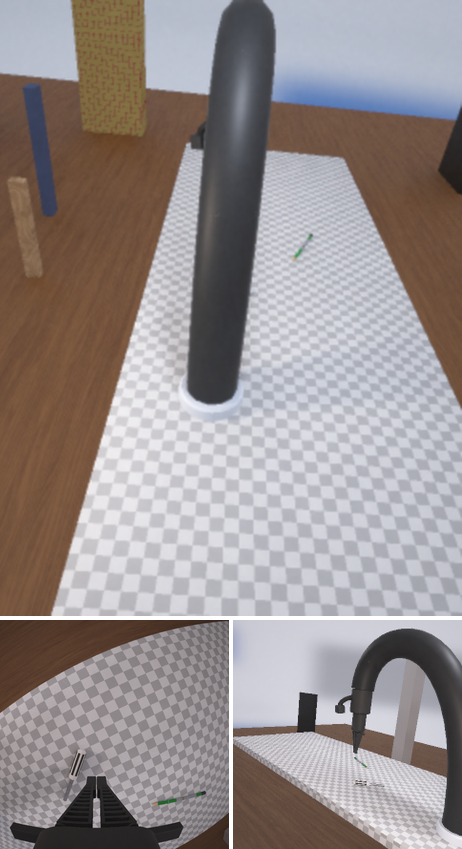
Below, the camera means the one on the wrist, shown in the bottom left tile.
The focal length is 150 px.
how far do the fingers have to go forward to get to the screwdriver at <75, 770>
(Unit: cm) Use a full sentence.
Counting only the direction the gripper points, the screwdriver at <75, 770> is ahead of the jaw tips by 8.6 cm.
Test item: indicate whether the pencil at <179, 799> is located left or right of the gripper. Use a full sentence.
Relative to the end effector, the pencil at <179, 799> falls on the right.
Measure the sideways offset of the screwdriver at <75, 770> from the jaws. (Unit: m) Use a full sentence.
The off-center distance of the screwdriver at <75, 770> from the gripper centerline is 0.033 m left.
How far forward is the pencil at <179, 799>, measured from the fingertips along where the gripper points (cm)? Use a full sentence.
In the pointing direction, the distance still to close between the jaws and the pencil at <179, 799> is 9.1 cm.
